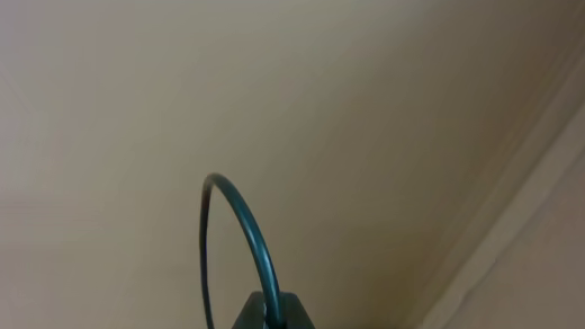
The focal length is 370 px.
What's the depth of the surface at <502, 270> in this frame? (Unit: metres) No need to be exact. approx. 0.43 metres
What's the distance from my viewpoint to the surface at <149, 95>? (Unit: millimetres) approx. 269 millimetres
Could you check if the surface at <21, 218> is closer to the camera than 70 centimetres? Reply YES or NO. YES
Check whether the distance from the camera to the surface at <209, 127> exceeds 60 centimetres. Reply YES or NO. NO
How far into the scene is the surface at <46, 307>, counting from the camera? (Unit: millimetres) approx. 353 millimetres
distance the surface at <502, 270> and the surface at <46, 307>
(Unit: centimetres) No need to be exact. approx. 50 centimetres
